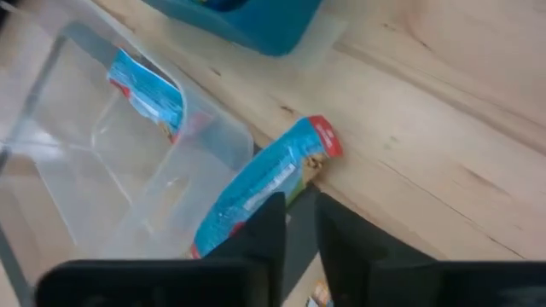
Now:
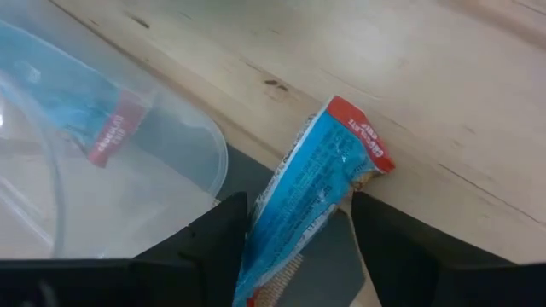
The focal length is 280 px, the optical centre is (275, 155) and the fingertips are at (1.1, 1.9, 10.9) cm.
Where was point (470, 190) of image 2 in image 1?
[395, 175]
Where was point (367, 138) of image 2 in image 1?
[325, 137]
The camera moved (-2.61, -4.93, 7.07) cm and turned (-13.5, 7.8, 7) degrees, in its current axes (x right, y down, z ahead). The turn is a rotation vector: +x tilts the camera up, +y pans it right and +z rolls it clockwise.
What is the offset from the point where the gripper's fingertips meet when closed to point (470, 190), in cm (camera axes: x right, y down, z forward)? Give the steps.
Same point in image 1: (395, 175)
Lens distortion: small
Corrected for the turn = (395, 175) rotated by (13.5, -7.8, -7) degrees = (351, 97)
Disparity in x = 351 - 470 = -119 px
Pixels from centre = 351 - 275 = 76 px
Depth = (focal length * move right - pixels from centre * move ahead) / disparity = (280 * (-2.61) - 76 * 7.07) / (-119) = (-730.8 - 537.32) / (-119) = -1268.12 / (-119) = 10.7 cm
Right of the camera ~ 7.6 cm
Down from the camera ~ 1.4 cm
Offset = (right, down, depth) - fingertips = (7.6, 1.4, 10.7) - (1.1, 1.9, 10.9) = (6.5, -0.5, -0.2) cm
Would closing now pinch that exact spot? no
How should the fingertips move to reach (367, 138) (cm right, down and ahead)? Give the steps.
Same point in image 1: (325, 137)
Lens distortion: small
Corrected for the turn = (325, 137) rotated by (13.5, -7.8, -7) degrees = (281, 65)
Disparity in x = 281 - 367 = -86 px
Pixels from centre = 281 - 275 = 6 px
Depth = (focal length * move right - pixels from centre * move ahead) / disparity = (280 * (-2.61) - 6 * 7.07) / (-86) = (-730.8 - 42.42) / (-86) = -773.22 / (-86) = 9.0 cm
Right of the camera = (x - centre x) * depth / focal length = (367 - 275) * 9.0 / 280 = 3.0 cm
Down from the camera = (y - centre y) * depth / focal length = (138 - 155) * 9.0 / 280 = -0.5 cm
Offset = (right, down, depth) - fingertips = (3.0, -0.5, 9.0) - (1.1, 1.9, 10.9) = (1.9, -2.4, -1.9) cm
Would closing now pinch that exact spot? no
